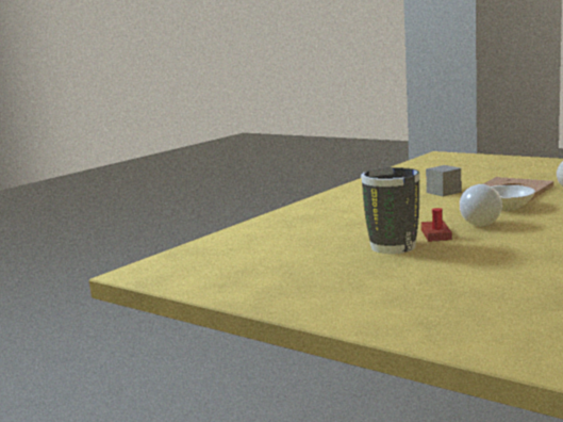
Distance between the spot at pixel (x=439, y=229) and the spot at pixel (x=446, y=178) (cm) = 27.7
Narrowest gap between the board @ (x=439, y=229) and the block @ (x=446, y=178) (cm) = 21.3
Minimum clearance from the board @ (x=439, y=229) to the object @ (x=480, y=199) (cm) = 3.0
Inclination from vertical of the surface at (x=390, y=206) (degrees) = 2
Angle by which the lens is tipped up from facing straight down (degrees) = 76
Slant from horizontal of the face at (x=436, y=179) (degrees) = 90
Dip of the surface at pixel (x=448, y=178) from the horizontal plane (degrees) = 90
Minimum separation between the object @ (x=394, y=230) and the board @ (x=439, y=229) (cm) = 2.1
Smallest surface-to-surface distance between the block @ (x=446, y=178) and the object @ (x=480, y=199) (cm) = 17.7
